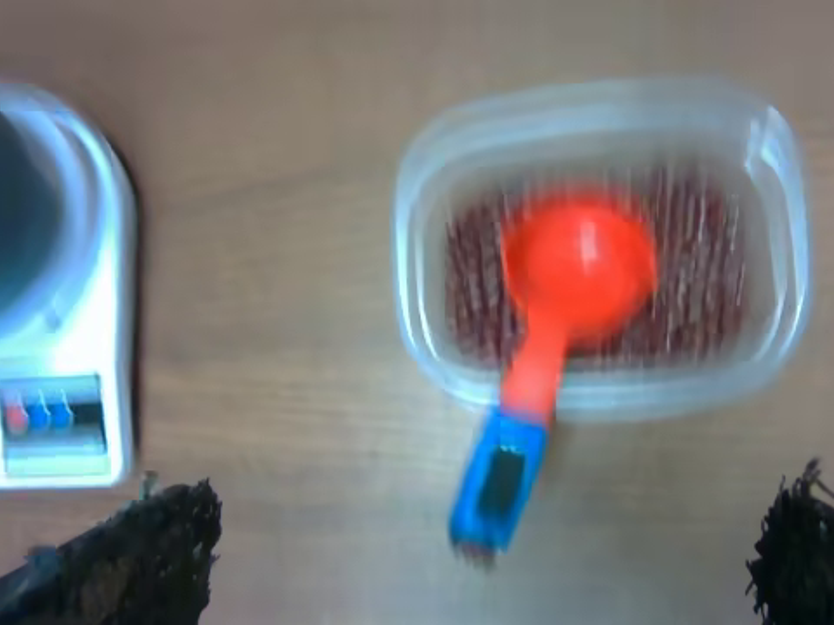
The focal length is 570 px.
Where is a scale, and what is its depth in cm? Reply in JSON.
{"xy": [39, 306], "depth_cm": 29.8}
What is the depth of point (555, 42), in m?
0.308
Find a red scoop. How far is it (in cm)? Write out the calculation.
Position in the image: (579, 249)
Endpoints: (516, 305), (639, 307)
Apparent size = √((639 - 516)² + (307 - 305)²) = 123 px
Real size ≈ 5.2 cm
Depth = focal length × real size / apparent size = 570 × 5.2 / 123 = 24.1 cm
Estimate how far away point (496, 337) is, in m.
0.260
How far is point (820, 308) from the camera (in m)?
0.272
